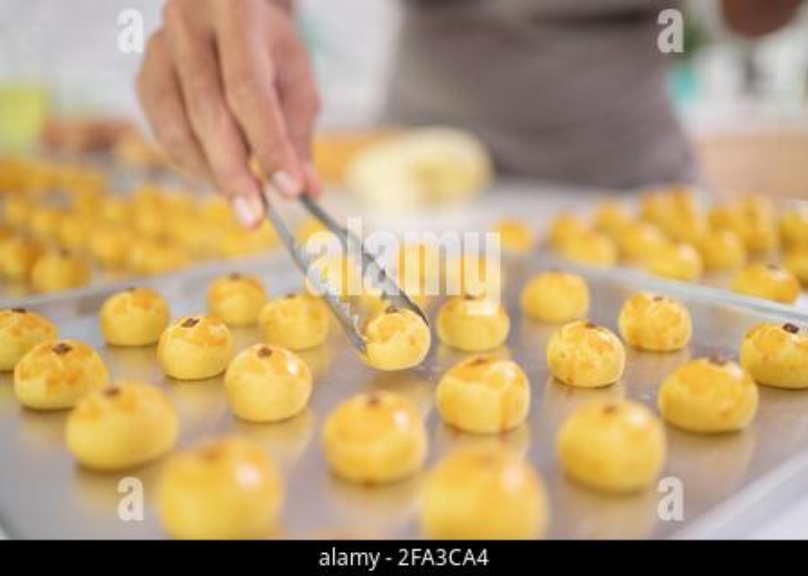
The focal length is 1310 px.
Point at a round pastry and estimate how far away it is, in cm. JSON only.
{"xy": [220, 492], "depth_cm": 42.9}
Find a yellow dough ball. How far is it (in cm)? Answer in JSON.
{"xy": [484, 497], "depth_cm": 42.6}
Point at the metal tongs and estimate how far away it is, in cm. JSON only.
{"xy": [324, 285], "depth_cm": 56.2}
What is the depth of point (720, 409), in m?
0.492
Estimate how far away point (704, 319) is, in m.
0.619
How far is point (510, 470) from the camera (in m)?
0.433
